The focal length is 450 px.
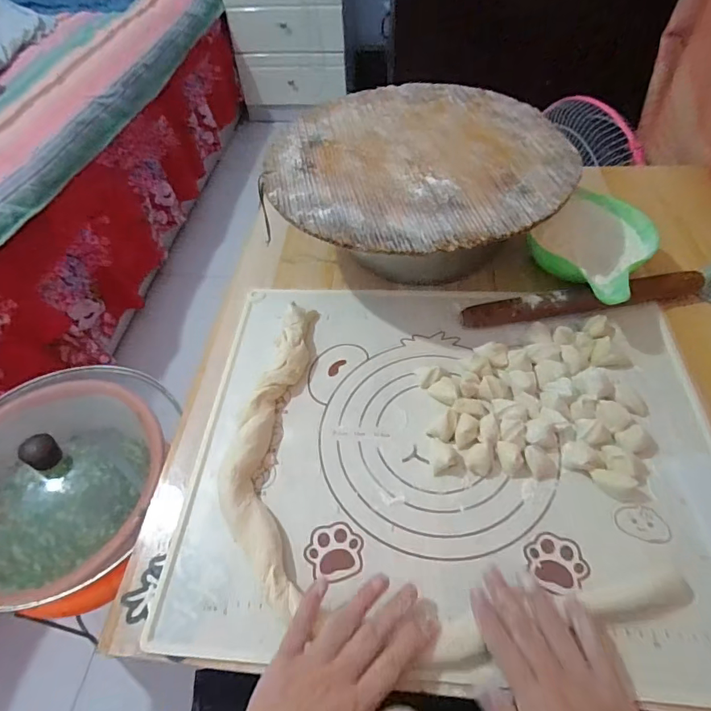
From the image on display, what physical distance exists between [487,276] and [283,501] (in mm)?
373

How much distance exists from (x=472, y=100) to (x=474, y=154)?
0.477 ft

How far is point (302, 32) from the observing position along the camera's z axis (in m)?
1.710

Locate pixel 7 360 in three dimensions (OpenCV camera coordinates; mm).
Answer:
(-671, 10, 863)

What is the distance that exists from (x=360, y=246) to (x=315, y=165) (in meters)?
0.161

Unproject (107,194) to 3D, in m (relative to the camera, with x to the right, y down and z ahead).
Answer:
(-0.617, -0.400, 1.114)

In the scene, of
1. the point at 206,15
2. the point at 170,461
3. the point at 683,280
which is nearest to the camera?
the point at 170,461

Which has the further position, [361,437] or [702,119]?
[702,119]

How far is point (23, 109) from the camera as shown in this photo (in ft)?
3.395

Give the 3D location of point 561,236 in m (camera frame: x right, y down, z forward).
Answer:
(0.260, -0.151, 0.566)

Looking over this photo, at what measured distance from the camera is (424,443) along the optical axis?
1.454 ft

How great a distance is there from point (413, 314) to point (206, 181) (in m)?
1.375

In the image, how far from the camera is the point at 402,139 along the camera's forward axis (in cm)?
55.7

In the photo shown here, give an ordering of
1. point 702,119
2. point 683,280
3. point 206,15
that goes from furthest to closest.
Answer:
point 206,15, point 702,119, point 683,280

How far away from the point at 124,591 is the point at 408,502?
25.9cm

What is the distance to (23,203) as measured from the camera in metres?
0.887

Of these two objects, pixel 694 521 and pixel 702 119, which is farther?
pixel 702 119

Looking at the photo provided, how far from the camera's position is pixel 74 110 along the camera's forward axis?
1061mm

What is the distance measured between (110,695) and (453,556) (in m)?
0.754

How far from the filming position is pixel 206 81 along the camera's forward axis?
1.576 metres

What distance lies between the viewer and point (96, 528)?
1.933 ft

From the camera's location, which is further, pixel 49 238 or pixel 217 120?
pixel 217 120

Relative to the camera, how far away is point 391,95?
2.090 ft
